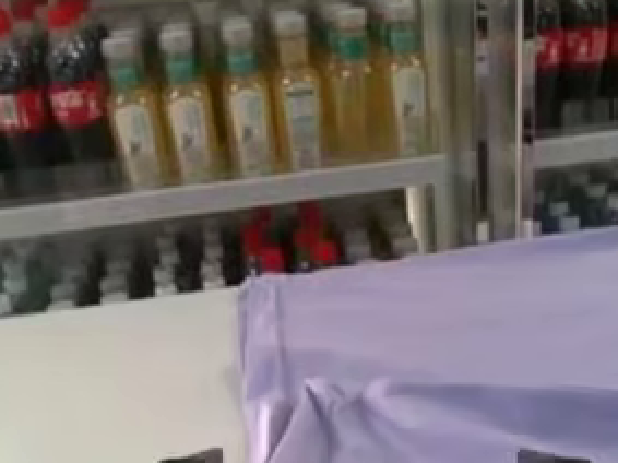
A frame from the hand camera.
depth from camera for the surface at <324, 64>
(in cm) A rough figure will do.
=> 98 centimeters
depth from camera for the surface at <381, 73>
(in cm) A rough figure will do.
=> 98 centimeters
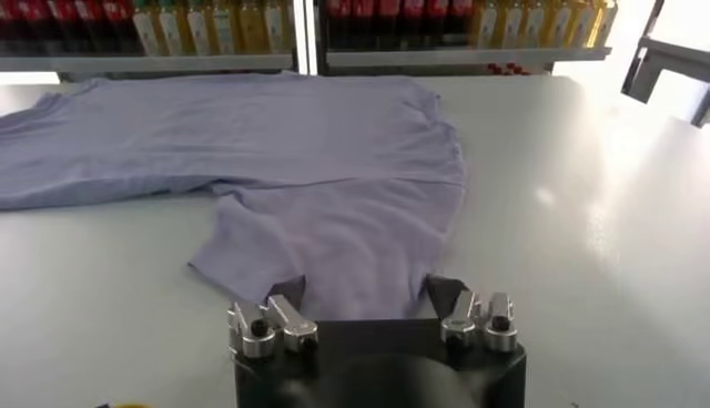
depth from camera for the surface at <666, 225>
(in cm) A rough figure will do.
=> 29 centimeters
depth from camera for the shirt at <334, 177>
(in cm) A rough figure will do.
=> 33 centimeters
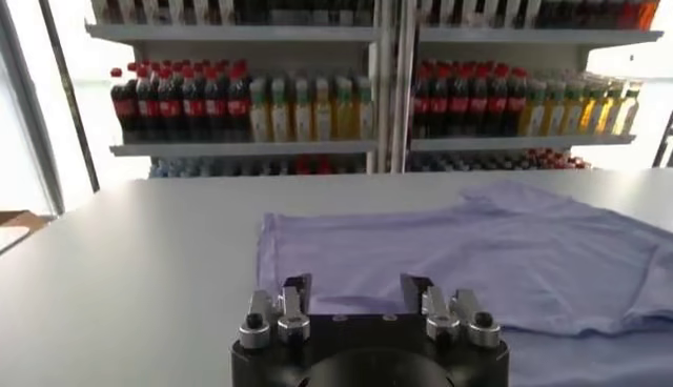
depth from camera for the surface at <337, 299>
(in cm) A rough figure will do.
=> 36 centimeters
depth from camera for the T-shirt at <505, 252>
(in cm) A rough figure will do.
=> 44 centimeters
